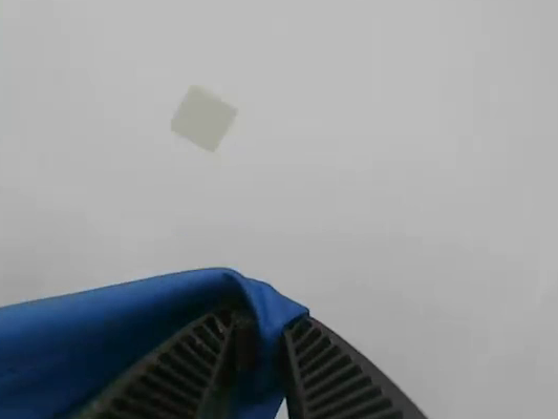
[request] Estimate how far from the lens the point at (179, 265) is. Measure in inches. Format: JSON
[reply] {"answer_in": 24.1}
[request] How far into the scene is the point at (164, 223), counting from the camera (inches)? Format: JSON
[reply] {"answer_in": 23.3}
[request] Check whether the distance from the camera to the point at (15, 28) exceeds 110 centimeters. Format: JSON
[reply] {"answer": false}
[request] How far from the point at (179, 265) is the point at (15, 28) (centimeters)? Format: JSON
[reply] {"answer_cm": 31.3}
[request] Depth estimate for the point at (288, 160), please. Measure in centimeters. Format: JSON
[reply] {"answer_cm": 59.2}
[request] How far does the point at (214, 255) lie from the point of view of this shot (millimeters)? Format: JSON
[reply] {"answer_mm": 614}
